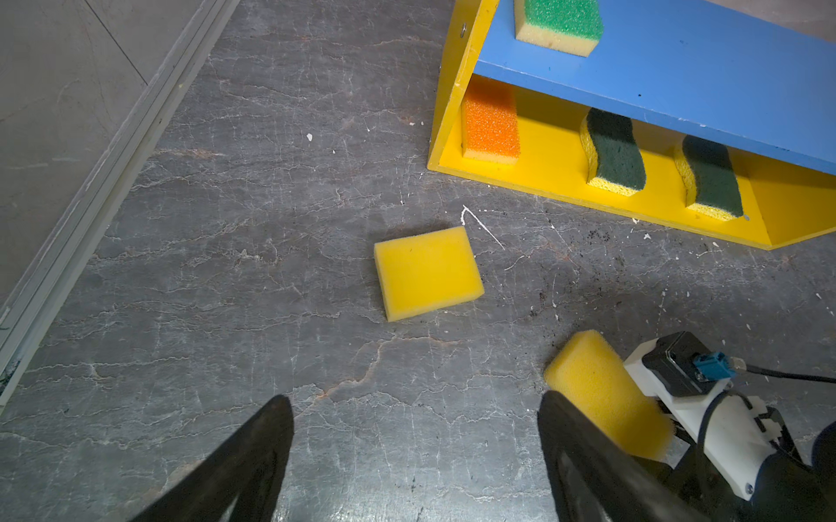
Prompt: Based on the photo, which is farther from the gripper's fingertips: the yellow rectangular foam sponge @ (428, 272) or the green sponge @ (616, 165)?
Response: green sponge

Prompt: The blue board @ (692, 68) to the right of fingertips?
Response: yes

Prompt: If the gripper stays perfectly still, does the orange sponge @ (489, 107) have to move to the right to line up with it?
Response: no

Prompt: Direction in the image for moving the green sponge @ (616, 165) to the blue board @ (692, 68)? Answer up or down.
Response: up

